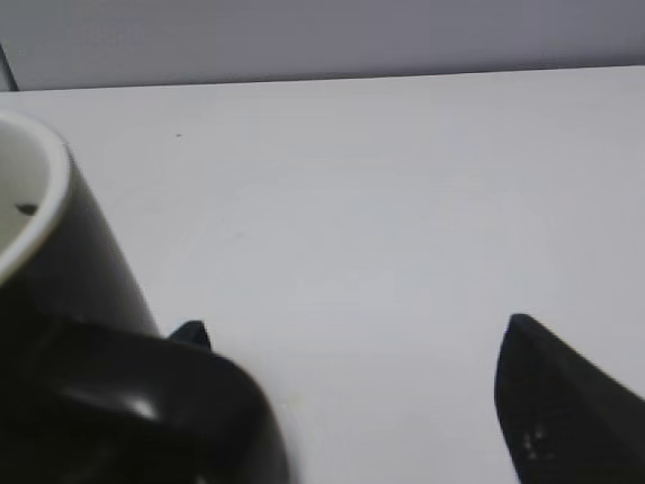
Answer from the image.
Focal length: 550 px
From the gripper's perspective, how far above or below its aim is the mug at column 45, row 259? (Unit: mm) A rough figure will do.
Up: 41 mm.
Should the hand be moved left or right to match up with the mug at column 45, row 259?
Left.
